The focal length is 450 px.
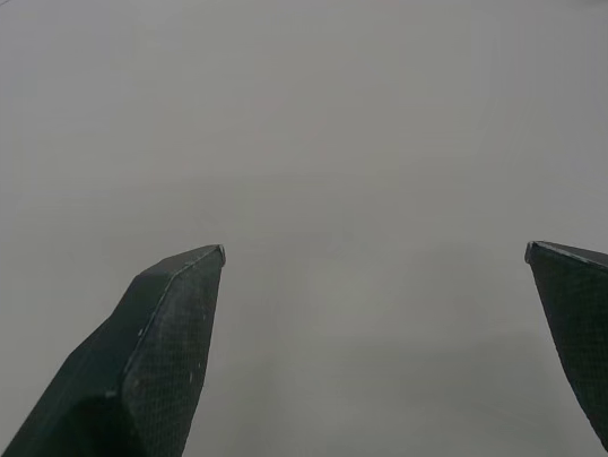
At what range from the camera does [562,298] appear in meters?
0.083

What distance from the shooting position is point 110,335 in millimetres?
63

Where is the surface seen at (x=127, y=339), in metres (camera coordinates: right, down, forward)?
(-0.024, 0.015, 0.062)

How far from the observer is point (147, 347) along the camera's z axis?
0.206ft

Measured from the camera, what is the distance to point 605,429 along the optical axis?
0.070m

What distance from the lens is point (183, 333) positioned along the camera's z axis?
75 millimetres

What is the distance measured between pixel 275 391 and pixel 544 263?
0.208ft

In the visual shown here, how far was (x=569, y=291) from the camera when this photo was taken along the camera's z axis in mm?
81

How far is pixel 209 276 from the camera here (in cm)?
9.0

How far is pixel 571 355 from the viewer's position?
0.264 feet

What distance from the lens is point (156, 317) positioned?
0.216 feet

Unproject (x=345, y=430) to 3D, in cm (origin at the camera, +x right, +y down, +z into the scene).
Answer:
(0.9, 4.2, 9.3)

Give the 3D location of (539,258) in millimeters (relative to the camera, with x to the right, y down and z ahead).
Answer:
(50, 6, 92)
